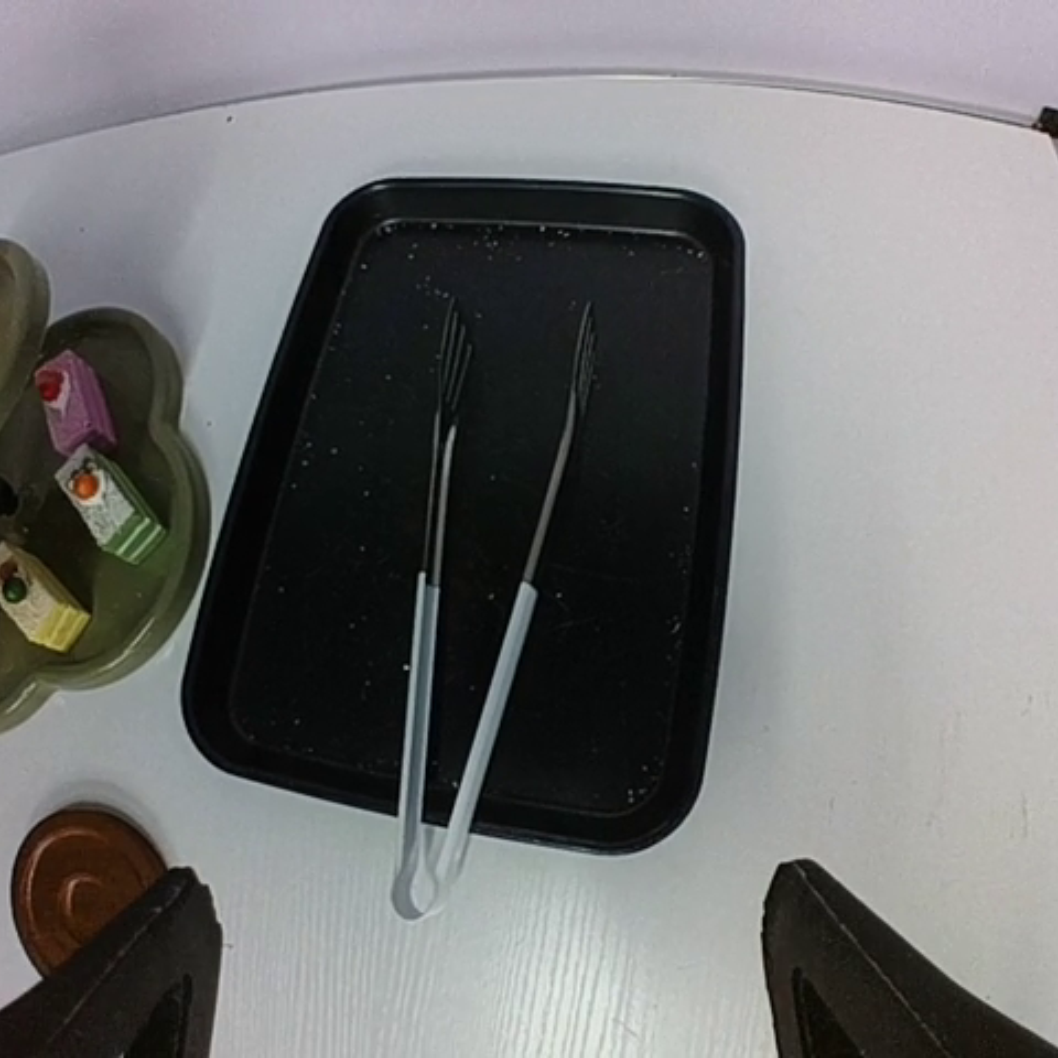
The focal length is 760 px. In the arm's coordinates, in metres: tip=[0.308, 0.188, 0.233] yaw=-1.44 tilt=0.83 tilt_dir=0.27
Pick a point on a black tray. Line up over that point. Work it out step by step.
Black tray: at (298, 662)
Where the gripper would land: (575, 838)
Offset right in the image ≈ -0.130 m
Offset up in the image ≈ 0.083 m
Image right, in the arm's axes = (cos(yaw), sin(yaw)) = (cos(-1.44), sin(-1.44)) = (0.130, -0.991)
Image up, in the arm's axes = (-sin(yaw), cos(yaw)) = (0.991, 0.130)
Move = offset right · image right + offset up · image up = -0.130 · (0.130, -0.991) + 0.083 · (0.991, 0.130) = (0.065, 0.140) m
New position = tip + move = (0.308, 0.188) + (0.065, 0.140) = (0.373, 0.328) m
Length of the move = √(0.065² + 0.140²) = 0.154 m
Lined up before the move (within 0.02 m)? 0.154 ≥ 0.02, so no
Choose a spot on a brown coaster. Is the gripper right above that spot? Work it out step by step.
Brown coaster: at (87, 865)
Where the gripper would land: (575, 838)
Offset right in the image ≈ -0.252 m
Offset up in the image ≈ -0.027 m
Image right, in the arm's axes = (cos(yaw), sin(yaw)) = (cos(-1.44), sin(-1.44)) = (0.130, -0.991)
Image up, in the arm's axes = (-sin(yaw), cos(yaw)) = (0.991, 0.130)
Move = offset right · image right + offset up · image up = -0.252 · (0.130, -0.991) + (-0.027) · (0.991, 0.130) = (-0.060, 0.246) m
New position = tip + move = (0.308, 0.188) + (-0.060, 0.246) = (0.248, 0.434) m
Length of the move = √((-0.060)² + 0.246²) = 0.253 m
Lined up (within 0.02 m)? 0.253 ≥ 0.02, so no
